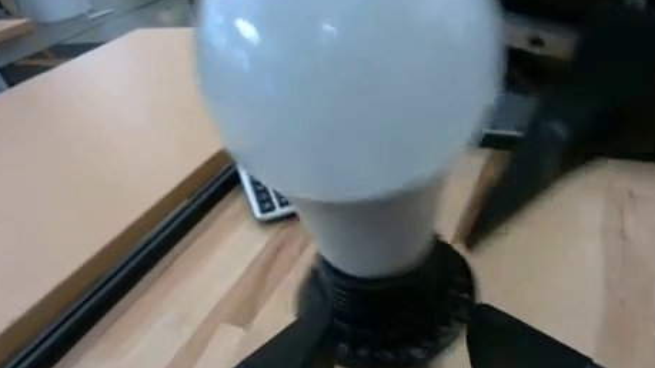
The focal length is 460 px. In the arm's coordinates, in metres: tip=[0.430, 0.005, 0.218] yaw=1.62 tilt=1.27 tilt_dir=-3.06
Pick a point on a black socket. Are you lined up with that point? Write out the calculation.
Black socket: at (393, 303)
Spot straight below the gripper: (403, 322)
Error right in the picture ≈ -0.002 m
Error up in the picture ≈ -0.002 m
Picture right, in the arm's axes = (cos(yaw), sin(yaw)) = (cos(1.62), sin(1.62)) = (-0.049, 0.999)
Picture up, in the arm's axes = (-sin(yaw), cos(yaw)) = (-0.999, -0.049)
Move = error right × picture right + error up × picture up = -0.002 × (-0.049, 0.999) + (-0.002) × (-0.999, -0.049) = (0.002, -0.002) m
Goal = tip + move = (0.430, 0.005) + (0.002, -0.002) = (0.432, 0.003) m
Length of the move = √(0.002² + (-0.002)²) = 0.003 m
Lined up (within 0.02 m)? 0.003 < 0.02, so yes
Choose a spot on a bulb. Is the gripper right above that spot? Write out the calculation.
Bulb: at (343, 97)
Spot straight below the gripper: (403, 322)
Error right in the picture ≈ -0.006 m
Error up in the picture ≈ -0.009 m (as if seen from straight overhead; perspective puts the point's pixel above the landing spot)
Picture right, in the arm's axes = (cos(yaw), sin(yaw)) = (cos(1.62), sin(1.62)) = (-0.049, 0.999)
Picture up, in the arm's axes = (-sin(yaw), cos(yaw)) = (-0.999, -0.049)
Move = error right × picture right + error up × picture up = -0.006 × (-0.049, 0.999) + (-0.009) × (-0.999, -0.049) = (0.009, -0.006) m
Goal = tip + move = (0.430, 0.005) + (0.009, -0.006) = (0.439, -0.001) m
Length of the move = √(0.009² + (-0.006)²) = 0.011 m
Lined up (within 0.02 m)? 0.011 < 0.02, so yes
